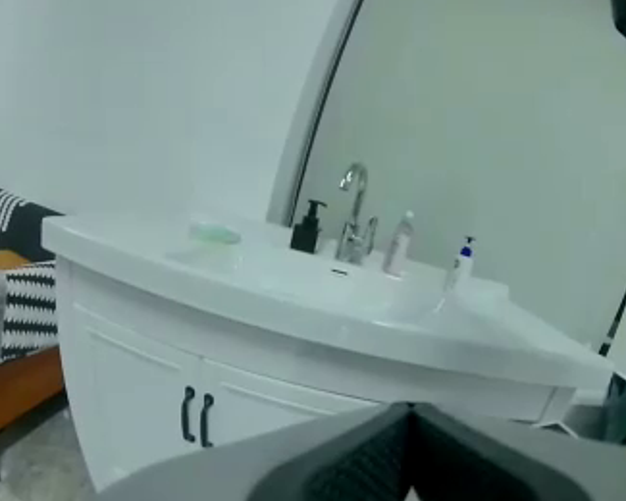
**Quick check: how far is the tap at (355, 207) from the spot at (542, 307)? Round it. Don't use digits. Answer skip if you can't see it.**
Ninety centimetres.

